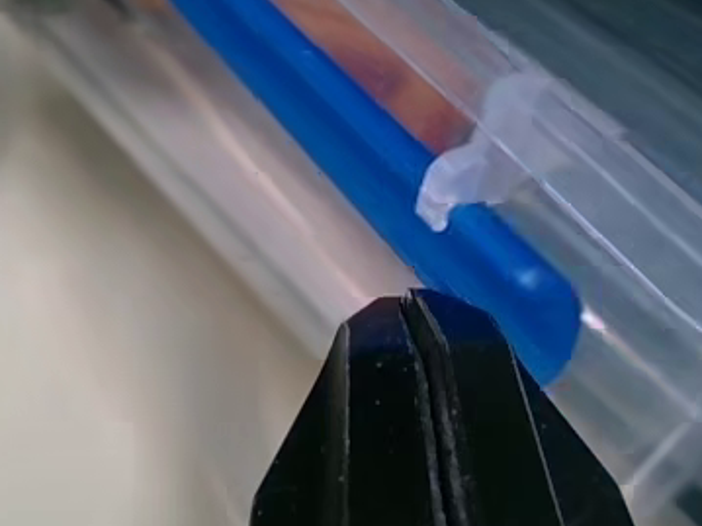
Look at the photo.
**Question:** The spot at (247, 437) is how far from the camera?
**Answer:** 17.1 cm.

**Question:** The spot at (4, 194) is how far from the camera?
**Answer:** 21.4 cm.

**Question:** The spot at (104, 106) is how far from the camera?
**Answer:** 17.4 cm.

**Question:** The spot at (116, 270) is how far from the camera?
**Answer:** 20.1 cm.

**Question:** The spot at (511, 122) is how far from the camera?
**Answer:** 11.9 cm.

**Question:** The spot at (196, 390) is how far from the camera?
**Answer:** 17.8 cm.

